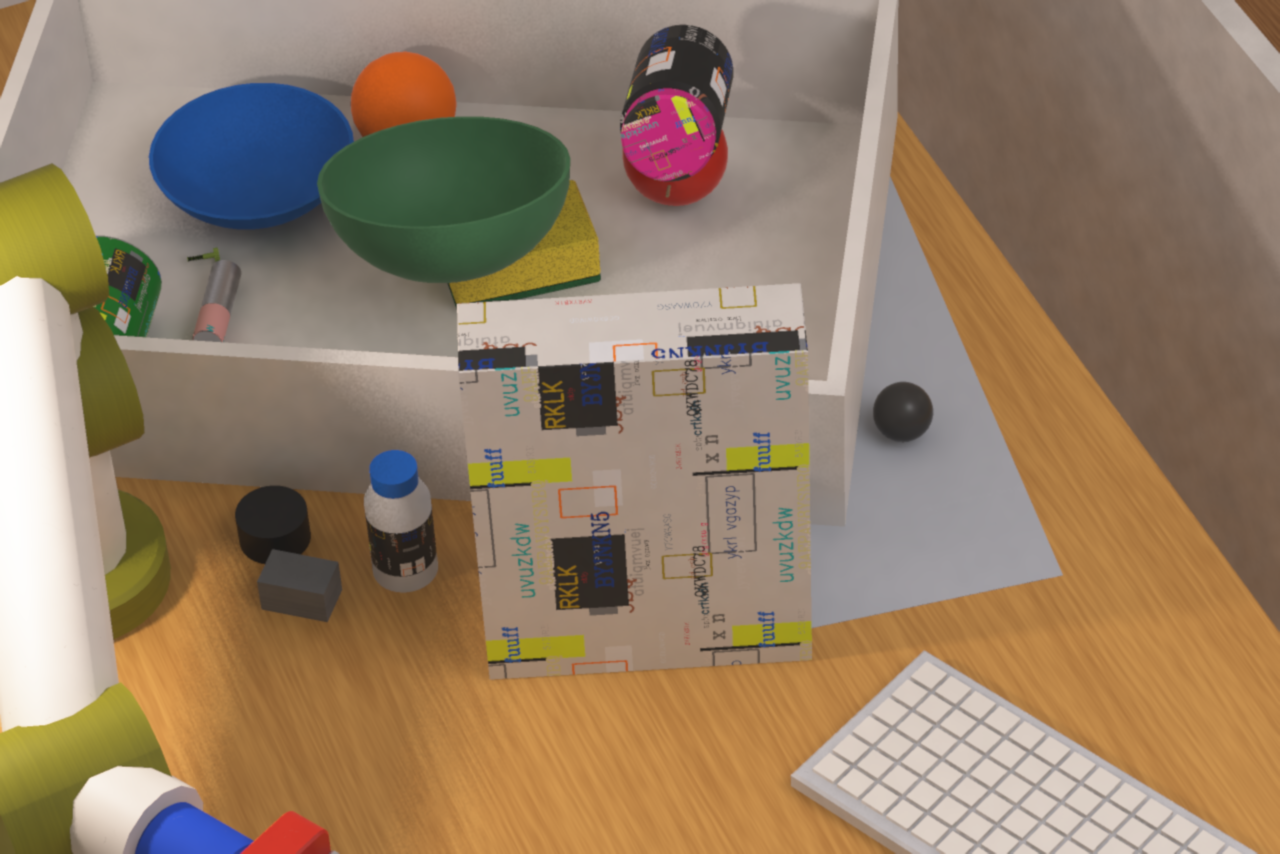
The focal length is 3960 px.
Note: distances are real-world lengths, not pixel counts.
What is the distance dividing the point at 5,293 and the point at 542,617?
0.39 m

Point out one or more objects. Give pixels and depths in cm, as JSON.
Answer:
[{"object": "bottle", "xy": [400, 523], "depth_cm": 248.9}, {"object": "battery", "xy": [217, 302], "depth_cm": 269.6}]

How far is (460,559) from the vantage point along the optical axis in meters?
2.55

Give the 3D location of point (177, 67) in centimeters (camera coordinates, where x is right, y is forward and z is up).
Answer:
(-33.6, 287.4, 26.1)

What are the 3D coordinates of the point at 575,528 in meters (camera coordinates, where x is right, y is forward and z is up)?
(-0.039, 2.384, -0.061)

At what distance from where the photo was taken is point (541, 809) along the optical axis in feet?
7.89

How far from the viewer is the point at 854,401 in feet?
8.44

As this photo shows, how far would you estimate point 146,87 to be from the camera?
2888 mm

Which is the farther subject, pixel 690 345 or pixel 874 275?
pixel 874 275

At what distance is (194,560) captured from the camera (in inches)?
100.87

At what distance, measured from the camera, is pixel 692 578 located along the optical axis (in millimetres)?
2421

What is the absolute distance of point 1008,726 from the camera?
7.925 feet

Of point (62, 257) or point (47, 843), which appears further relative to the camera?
point (62, 257)

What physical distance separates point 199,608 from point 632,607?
0.961 ft

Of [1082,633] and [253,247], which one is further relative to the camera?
[253,247]

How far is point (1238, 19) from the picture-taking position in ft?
8.89

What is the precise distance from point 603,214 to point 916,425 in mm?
315

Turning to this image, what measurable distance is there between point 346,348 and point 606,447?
40.2 centimetres
